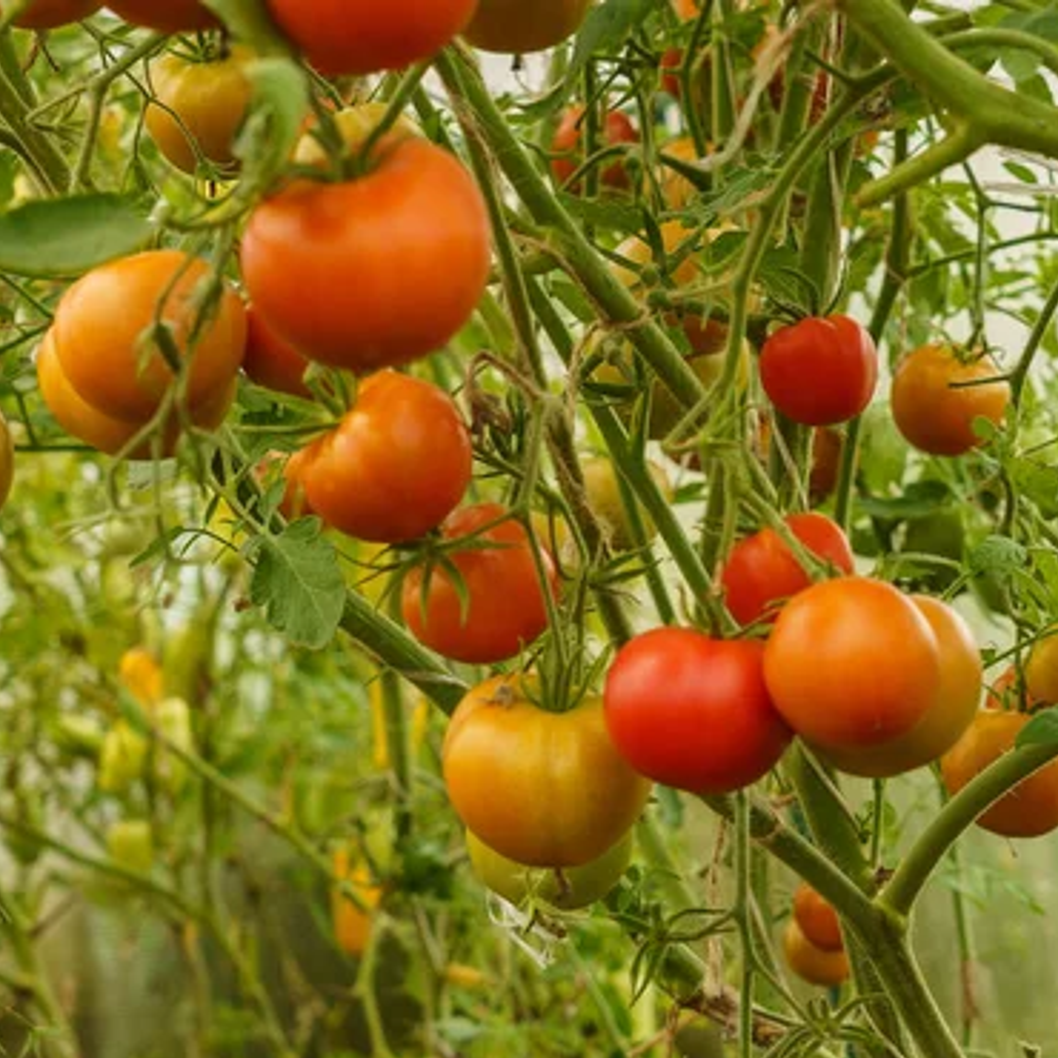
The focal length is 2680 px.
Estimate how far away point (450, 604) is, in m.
1.02
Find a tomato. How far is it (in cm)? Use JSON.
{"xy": [373, 258], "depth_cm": 79.4}
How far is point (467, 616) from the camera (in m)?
1.00
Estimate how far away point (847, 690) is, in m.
0.87
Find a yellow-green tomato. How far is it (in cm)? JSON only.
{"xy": [550, 879], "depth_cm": 114.9}
